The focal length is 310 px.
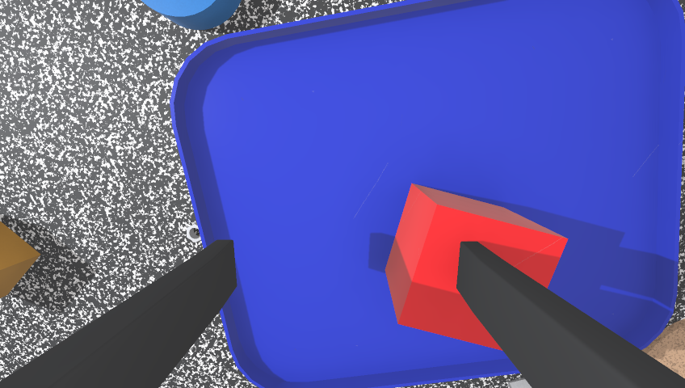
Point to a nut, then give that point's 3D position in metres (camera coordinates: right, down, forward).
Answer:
[191,233], at (-0.087, 0.023, 0.181)

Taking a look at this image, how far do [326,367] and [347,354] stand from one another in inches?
0.63

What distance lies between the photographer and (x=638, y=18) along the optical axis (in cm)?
15.3

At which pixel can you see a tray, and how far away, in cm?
(445, 117), 16.4 cm

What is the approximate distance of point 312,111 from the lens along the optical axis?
0.544ft

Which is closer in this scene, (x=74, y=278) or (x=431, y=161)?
(x=431, y=161)

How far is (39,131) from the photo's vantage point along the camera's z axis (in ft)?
0.58

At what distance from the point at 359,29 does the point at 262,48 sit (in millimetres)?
50

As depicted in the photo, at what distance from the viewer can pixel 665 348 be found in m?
0.18

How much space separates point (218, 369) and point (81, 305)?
0.307 ft

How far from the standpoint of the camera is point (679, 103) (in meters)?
0.15

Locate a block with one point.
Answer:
[437,254]

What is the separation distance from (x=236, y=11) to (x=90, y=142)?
0.11m

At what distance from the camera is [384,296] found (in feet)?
0.60

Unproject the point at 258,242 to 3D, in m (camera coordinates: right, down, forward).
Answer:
(-0.049, 0.028, 0.181)

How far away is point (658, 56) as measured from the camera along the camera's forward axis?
0.511 ft

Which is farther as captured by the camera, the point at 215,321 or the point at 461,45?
the point at 215,321

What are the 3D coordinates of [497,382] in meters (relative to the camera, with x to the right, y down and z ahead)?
(0.097, 0.118, 0.196)

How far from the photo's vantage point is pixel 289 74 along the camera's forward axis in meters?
0.16
